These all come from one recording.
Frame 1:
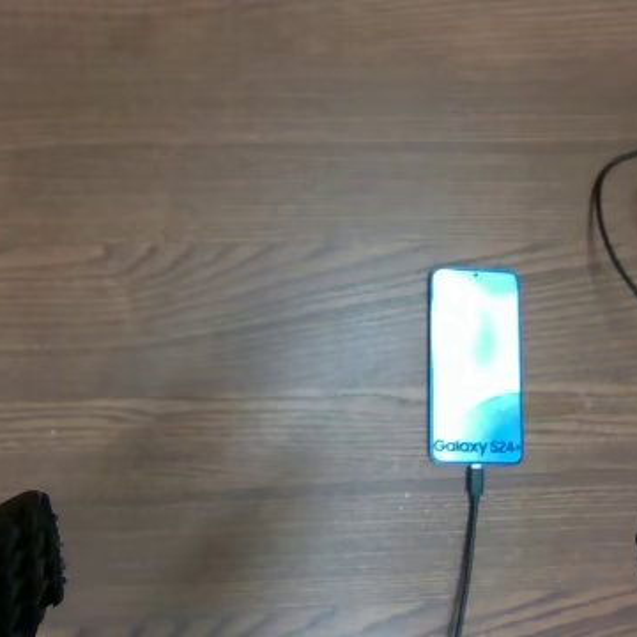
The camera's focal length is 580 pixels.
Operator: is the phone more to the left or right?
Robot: right
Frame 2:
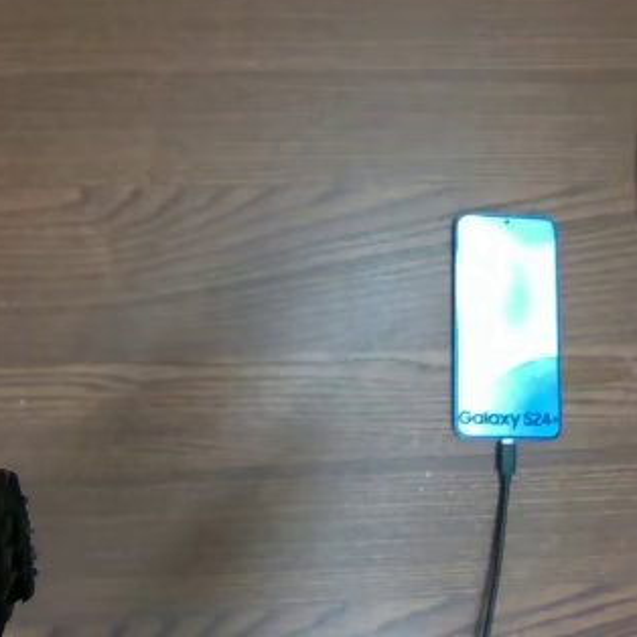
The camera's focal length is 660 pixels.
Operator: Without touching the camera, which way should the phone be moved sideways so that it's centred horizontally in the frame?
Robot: left
